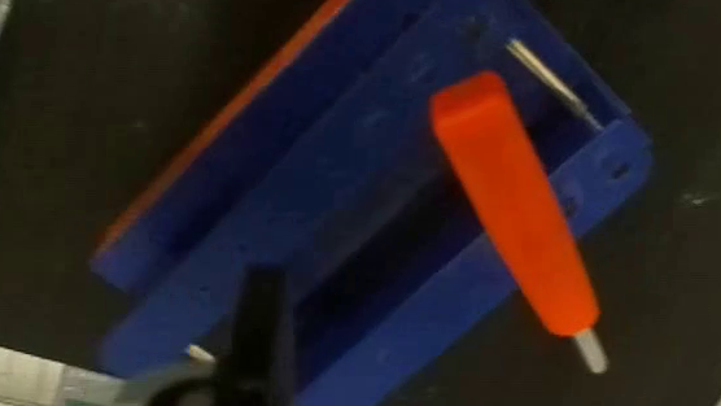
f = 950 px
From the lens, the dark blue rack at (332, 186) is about 35.0 centimeters away.
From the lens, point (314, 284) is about 38.0 centimeters away.
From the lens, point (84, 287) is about 44.6 centimeters away.
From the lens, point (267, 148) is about 35.6 centimeters away.
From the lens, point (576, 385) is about 48.8 centimeters away.
